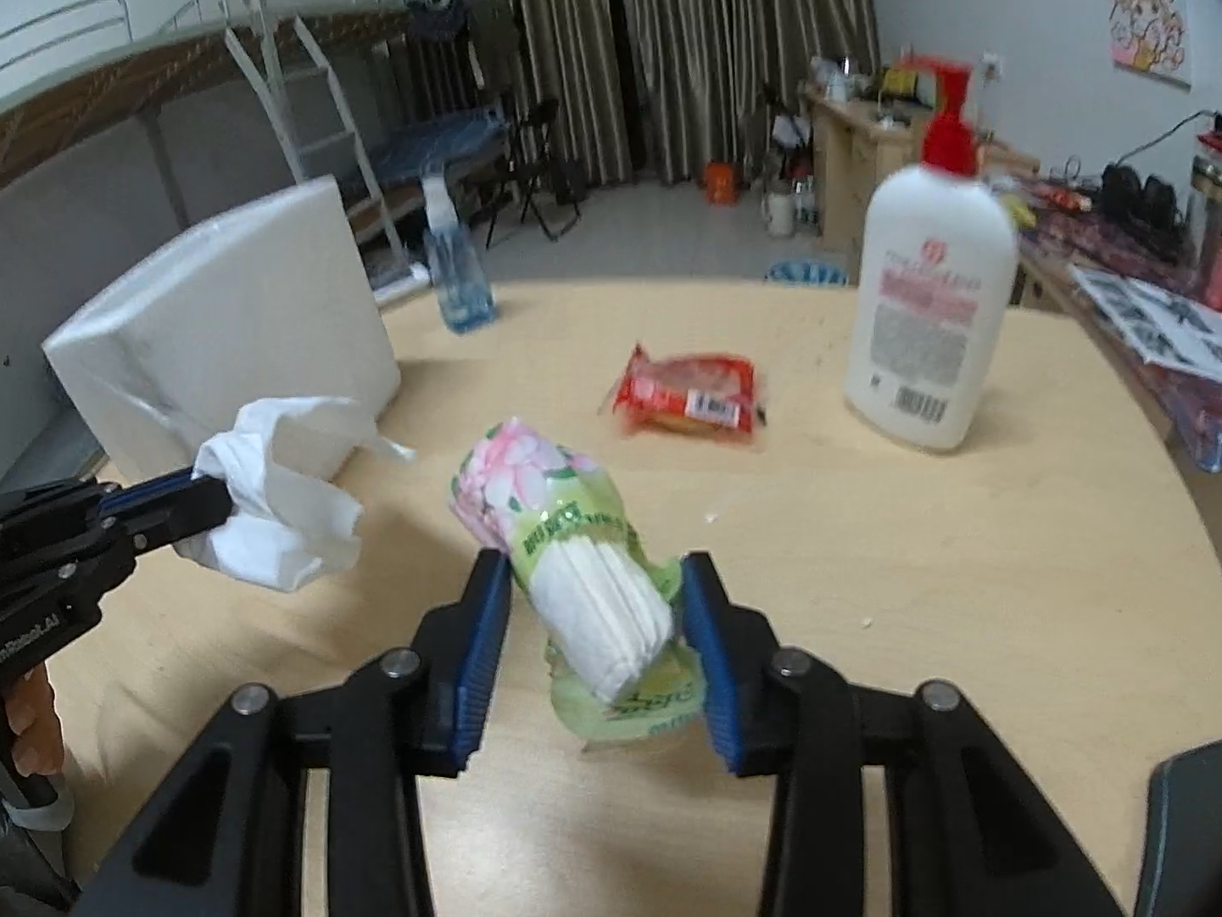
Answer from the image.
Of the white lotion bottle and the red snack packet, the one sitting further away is the red snack packet.
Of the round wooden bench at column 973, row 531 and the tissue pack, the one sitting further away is the round wooden bench.
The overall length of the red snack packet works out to 8 cm.
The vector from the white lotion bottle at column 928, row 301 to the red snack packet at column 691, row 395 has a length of 13 cm.
